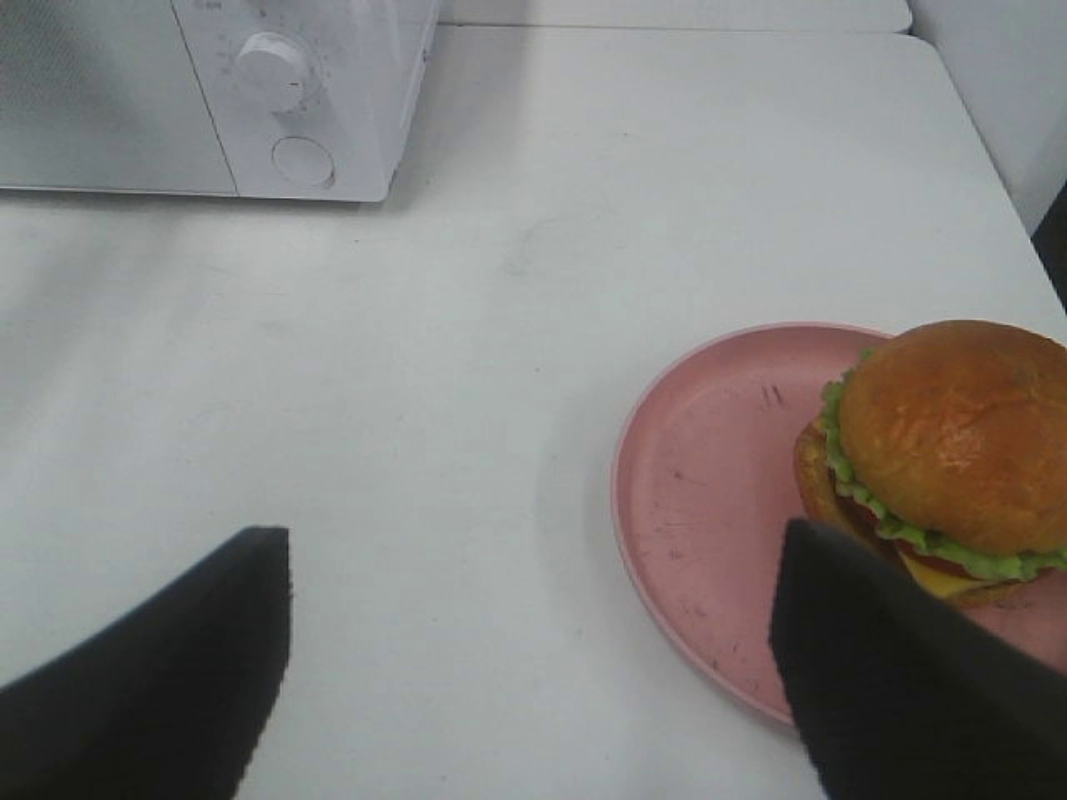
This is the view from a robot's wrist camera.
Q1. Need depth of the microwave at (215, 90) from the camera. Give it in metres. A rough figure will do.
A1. I'd estimate 0.46 m.

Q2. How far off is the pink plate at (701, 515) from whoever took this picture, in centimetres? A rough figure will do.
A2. Maybe 40 cm.

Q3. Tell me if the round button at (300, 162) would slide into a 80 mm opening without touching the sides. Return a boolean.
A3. true

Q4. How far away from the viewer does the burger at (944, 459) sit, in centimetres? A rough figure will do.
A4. Maybe 31 cm.

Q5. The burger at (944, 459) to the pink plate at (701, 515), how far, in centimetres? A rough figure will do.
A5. That's roughly 12 cm.

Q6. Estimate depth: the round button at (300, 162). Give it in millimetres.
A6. I'd estimate 494 mm.

